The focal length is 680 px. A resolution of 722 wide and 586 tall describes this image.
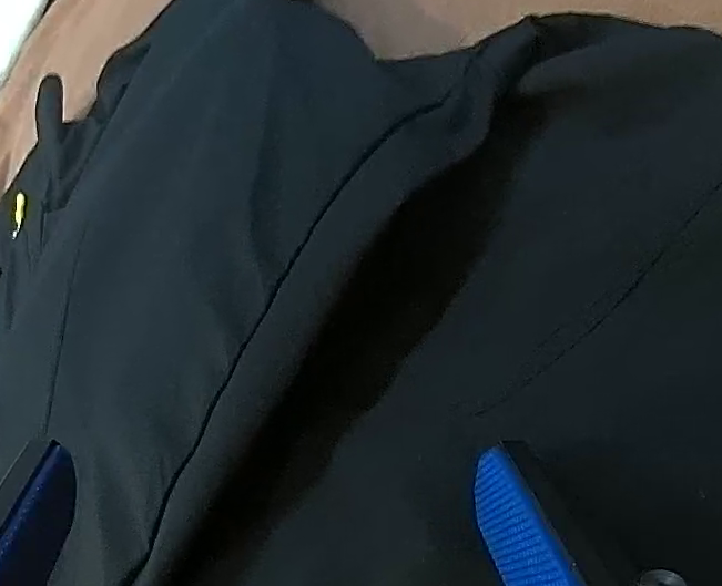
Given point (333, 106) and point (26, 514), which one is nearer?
point (26, 514)

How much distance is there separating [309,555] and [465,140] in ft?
0.348

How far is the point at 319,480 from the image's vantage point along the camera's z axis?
164 mm

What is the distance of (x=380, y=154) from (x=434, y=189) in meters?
0.016

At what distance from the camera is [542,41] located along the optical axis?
0.539 ft

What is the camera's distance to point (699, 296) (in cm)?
12.3

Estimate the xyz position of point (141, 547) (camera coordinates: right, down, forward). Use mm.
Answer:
(-55, 67, 165)

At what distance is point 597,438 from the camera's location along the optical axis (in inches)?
5.03

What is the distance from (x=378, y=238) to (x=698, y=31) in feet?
0.292

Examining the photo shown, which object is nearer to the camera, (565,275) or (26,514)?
(26,514)

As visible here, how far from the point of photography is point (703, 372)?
0.118 meters

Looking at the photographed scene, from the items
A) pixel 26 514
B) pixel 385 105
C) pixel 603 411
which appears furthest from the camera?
pixel 385 105

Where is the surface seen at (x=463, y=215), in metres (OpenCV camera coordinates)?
(0.024, -0.018, 0.164)

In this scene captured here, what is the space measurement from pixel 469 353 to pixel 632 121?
6.3 cm

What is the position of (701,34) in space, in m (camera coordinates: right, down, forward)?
(0.076, -0.054, 0.131)

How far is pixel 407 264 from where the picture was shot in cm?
16.7

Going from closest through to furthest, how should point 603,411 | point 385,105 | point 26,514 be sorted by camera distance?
point 26,514, point 603,411, point 385,105

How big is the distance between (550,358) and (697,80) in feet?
0.220

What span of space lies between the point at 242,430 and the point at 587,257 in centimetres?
8.8

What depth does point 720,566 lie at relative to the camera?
10.2cm

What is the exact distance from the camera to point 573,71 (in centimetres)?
15.4

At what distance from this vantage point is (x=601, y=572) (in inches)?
3.30
